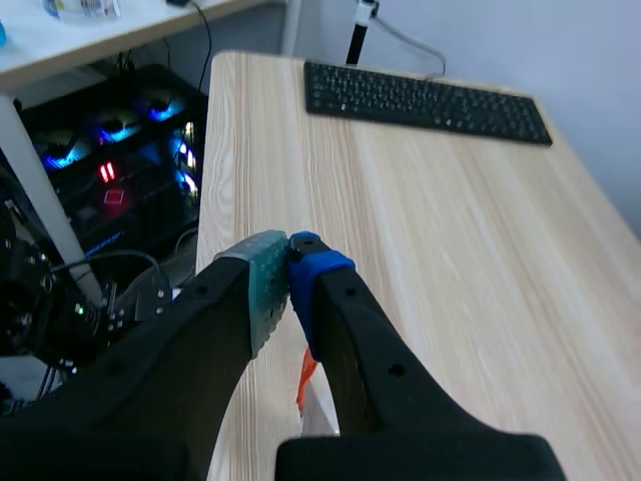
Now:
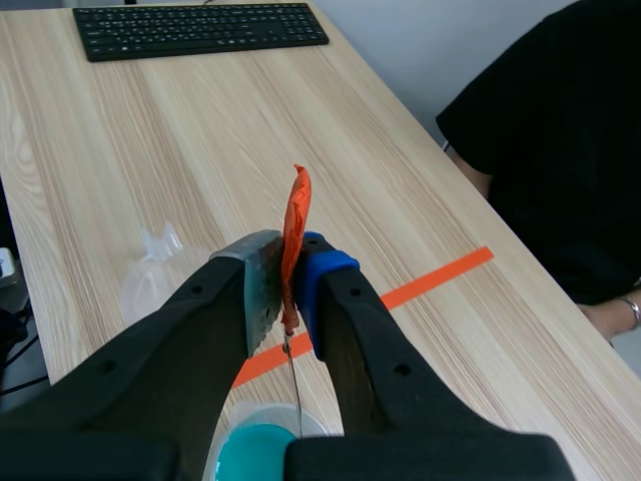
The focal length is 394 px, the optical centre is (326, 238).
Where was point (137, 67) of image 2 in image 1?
[350, 128]
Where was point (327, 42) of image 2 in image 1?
[549, 145]
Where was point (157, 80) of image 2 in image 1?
[367, 146]
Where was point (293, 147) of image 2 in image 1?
[502, 261]
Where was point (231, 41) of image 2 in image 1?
[448, 122]
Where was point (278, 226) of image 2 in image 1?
[475, 360]
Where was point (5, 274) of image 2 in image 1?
hidden
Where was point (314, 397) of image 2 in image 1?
out of view
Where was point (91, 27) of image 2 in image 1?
[317, 81]
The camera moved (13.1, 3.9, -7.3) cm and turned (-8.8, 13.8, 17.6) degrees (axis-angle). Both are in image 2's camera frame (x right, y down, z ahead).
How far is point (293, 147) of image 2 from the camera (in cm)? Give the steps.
Match in image 1: (502, 261)
Lens distortion: small
With the camera's turn undone = (502, 261) rotated by (8.8, -13.8, -17.6) degrees = (390, 164)
Shift in x = 390 - 293 = 97 px
Pixels from centre = 390 - 326 = 64 px
Depth = (focal length · move right - pixels from centre · move ahead) / shift = (394 · 13.1 - 64 · (-7.3)) / 97 = (5161.4 - (-467.2)) / 97 = 5628.6 / 97 = 58.0 cm
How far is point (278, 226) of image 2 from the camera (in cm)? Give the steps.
Match in image 1: (475, 360)
Lens distortion: small
With the camera's turn undone = (475, 360) rotated by (8.8, -13.8, -17.6) degrees = (390, 259)
Shift in x = 390 - 278 = 112 px
Pixels from centre = 390 - 326 = 64 px
Depth = (focal length · move right - pixels from centre · move ahead) / shift = (394 · 13.1 - 64 · (-7.3)) / 112 = (5161.4 - (-467.2)) / 112 = 5628.6 / 112 = 50.3 cm
